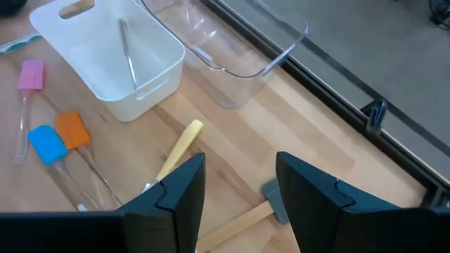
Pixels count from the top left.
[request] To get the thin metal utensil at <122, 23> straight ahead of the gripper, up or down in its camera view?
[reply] up
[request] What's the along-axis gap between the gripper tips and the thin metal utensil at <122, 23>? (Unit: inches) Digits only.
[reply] 14.1
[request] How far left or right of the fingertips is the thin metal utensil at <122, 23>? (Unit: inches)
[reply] 7.8 to the left
